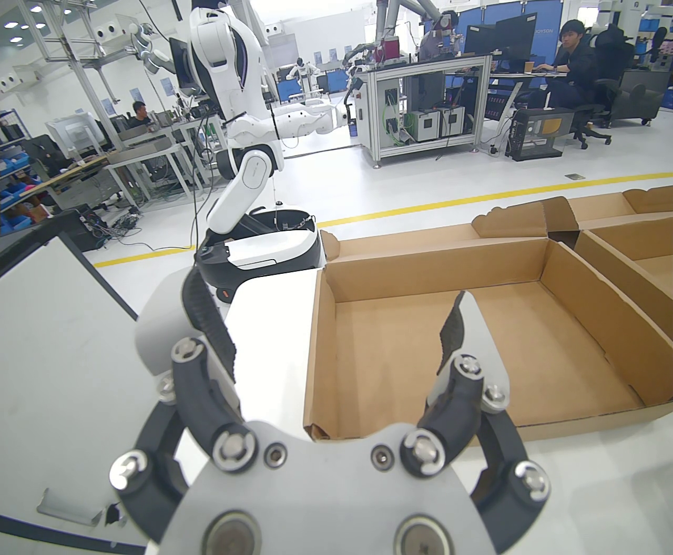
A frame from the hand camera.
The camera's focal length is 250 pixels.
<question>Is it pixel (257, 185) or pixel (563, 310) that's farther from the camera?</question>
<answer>pixel (257, 185)</answer>
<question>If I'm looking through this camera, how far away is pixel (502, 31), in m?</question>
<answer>2.13</answer>
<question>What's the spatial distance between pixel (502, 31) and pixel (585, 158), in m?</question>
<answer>1.45</answer>
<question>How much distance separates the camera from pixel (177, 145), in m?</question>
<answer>2.81</answer>
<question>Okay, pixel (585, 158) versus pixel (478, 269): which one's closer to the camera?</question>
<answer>pixel (478, 269)</answer>
